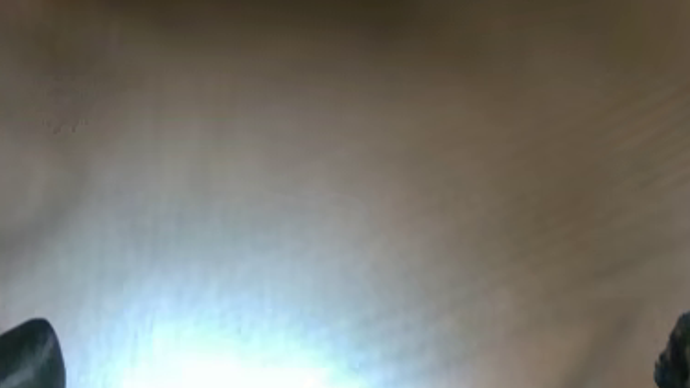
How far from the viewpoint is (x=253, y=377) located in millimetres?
204

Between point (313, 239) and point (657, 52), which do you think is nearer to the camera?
point (313, 239)

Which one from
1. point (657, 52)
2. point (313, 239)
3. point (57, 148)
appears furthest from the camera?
point (657, 52)

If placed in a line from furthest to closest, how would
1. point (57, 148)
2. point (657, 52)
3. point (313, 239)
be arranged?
point (657, 52)
point (313, 239)
point (57, 148)

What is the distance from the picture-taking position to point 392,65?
20.4 cm

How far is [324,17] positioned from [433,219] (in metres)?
0.08

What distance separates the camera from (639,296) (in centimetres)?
23.5

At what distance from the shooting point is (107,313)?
192 millimetres

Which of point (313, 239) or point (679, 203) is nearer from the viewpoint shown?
point (313, 239)

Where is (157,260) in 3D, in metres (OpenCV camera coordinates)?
(-0.060, 0.021, 0.193)

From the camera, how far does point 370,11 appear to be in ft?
0.66

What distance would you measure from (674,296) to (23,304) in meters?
0.24

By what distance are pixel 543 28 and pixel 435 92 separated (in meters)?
0.05

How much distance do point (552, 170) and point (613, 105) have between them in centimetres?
3.5

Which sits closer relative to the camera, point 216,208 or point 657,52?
point 216,208

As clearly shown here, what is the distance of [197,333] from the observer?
0.652 ft

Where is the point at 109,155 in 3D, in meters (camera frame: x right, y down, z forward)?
(-0.074, -0.012, 0.187)

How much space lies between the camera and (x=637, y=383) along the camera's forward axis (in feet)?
0.78

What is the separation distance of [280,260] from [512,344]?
9.3 centimetres

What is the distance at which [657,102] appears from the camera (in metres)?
0.23

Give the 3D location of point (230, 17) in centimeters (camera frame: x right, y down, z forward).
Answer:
(-3.7, -5.7, 19.0)

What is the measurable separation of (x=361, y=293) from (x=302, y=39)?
0.09 m

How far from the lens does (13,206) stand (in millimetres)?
182
